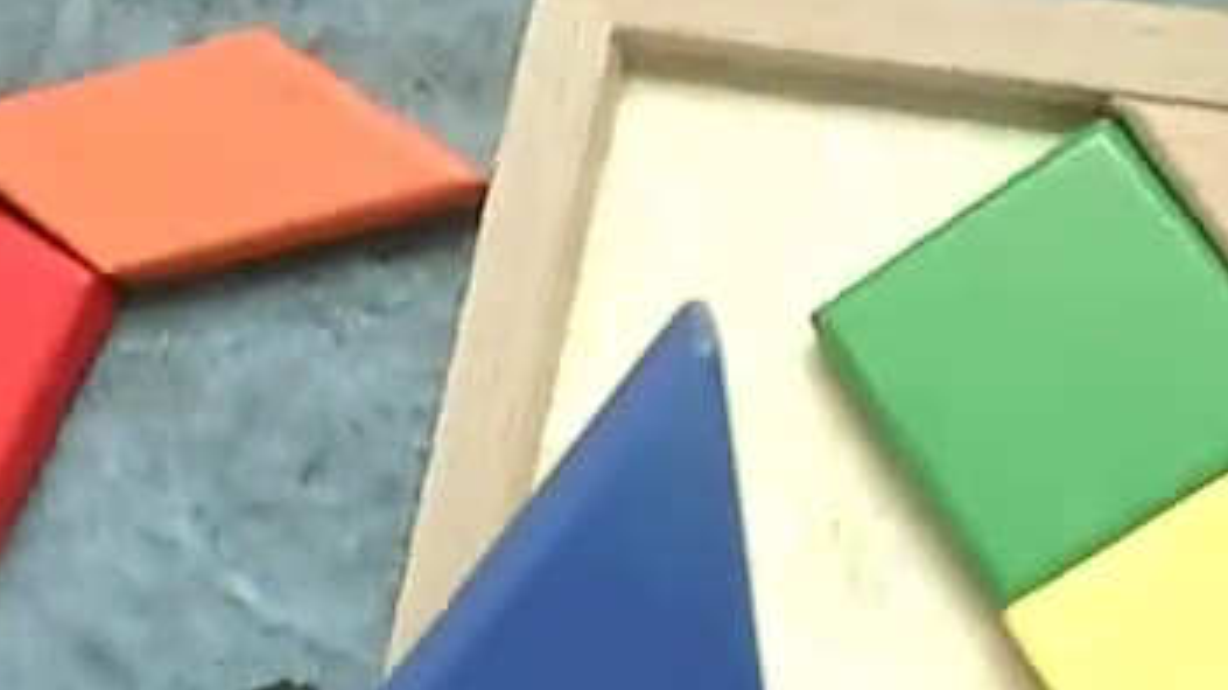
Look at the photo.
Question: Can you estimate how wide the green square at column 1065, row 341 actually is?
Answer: 36 millimetres

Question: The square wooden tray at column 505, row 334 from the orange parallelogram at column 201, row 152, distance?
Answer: 45 millimetres

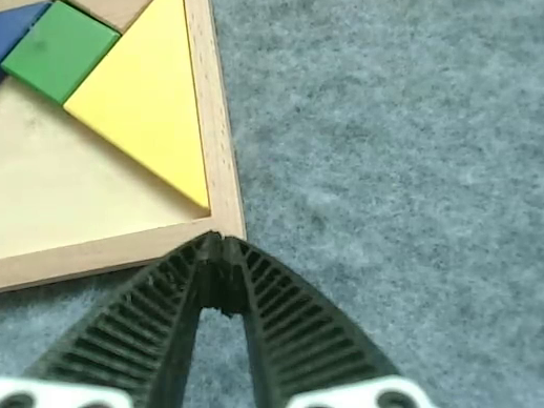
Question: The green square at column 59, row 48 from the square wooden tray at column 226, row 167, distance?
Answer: 82 millimetres

